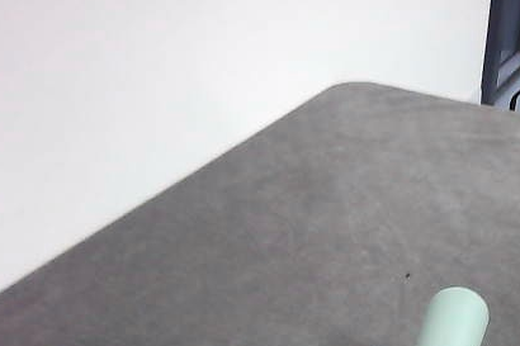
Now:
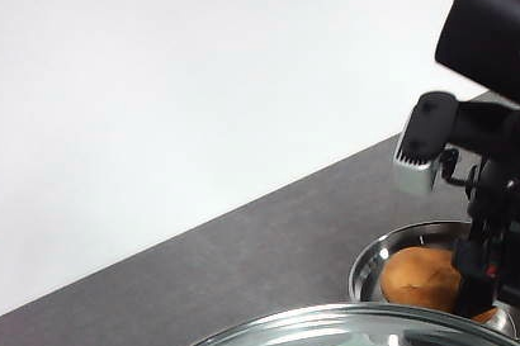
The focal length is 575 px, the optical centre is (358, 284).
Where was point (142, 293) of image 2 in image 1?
out of view
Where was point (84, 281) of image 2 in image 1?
out of view
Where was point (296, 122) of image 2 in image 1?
[4, 185]
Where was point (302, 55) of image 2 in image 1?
out of view
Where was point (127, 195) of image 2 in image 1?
out of view
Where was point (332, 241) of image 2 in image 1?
out of view
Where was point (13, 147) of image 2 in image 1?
out of view
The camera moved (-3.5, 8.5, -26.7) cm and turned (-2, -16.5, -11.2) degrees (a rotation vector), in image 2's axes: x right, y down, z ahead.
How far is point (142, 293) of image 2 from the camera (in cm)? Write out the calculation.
In image 1: out of view, so can't triangulate
Estimated depth ≈ 66.6 cm
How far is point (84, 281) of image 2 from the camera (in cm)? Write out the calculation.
In image 1: out of view, so can't triangulate
Estimated depth ≈ 68.9 cm
